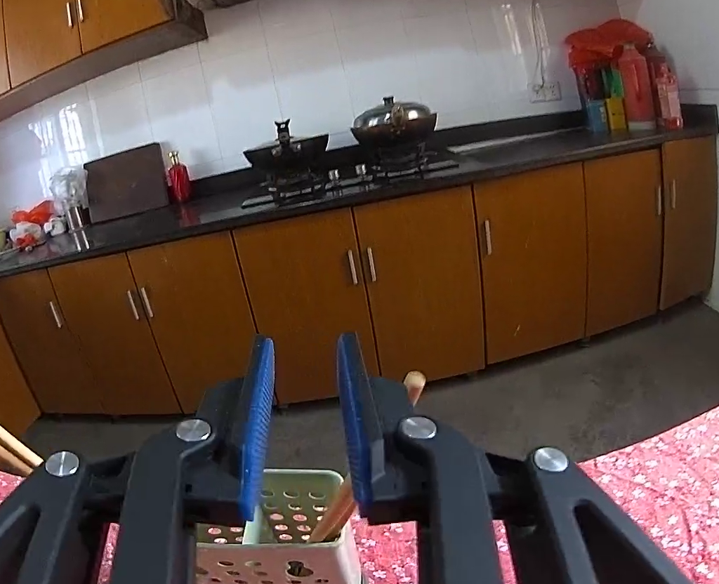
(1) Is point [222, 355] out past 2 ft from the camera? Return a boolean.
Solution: True
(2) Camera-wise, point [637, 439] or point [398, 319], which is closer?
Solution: Point [637, 439] is in front.
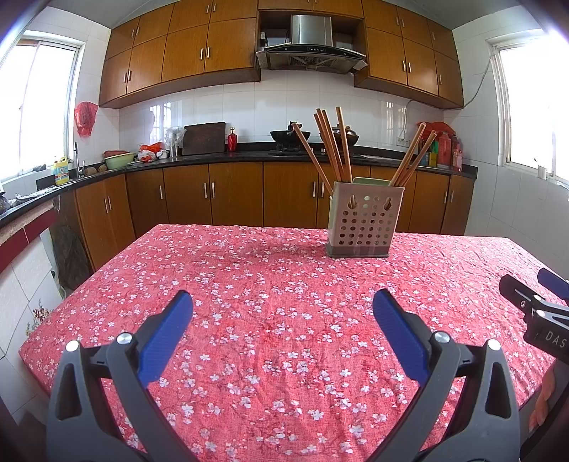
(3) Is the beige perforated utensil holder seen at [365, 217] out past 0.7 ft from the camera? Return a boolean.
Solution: True
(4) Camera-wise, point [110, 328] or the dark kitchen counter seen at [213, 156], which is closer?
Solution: Point [110, 328] is in front.
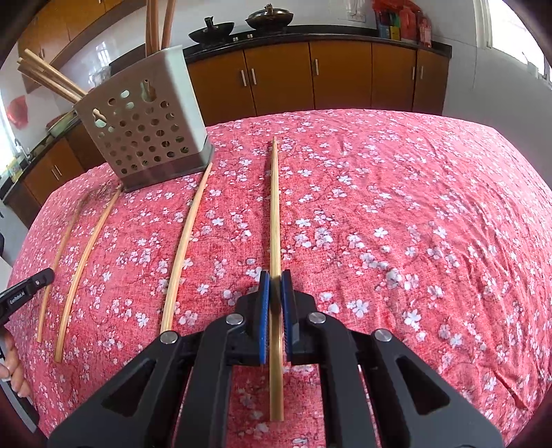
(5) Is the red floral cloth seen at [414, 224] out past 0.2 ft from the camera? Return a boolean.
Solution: True
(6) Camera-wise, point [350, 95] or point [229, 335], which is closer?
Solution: Point [229, 335] is in front.
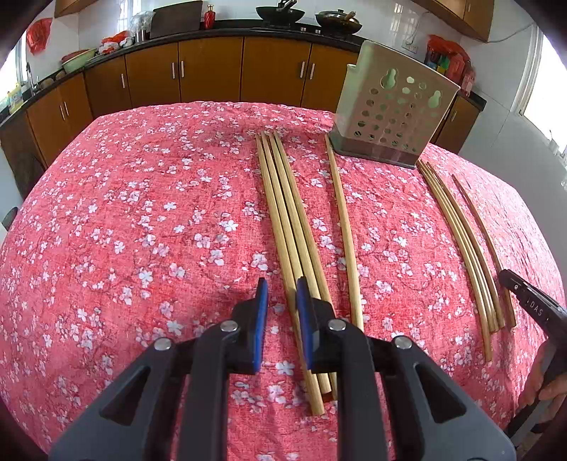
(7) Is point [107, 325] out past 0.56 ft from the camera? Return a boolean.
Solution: False
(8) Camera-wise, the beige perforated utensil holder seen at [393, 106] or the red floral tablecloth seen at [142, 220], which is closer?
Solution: The red floral tablecloth is in front.
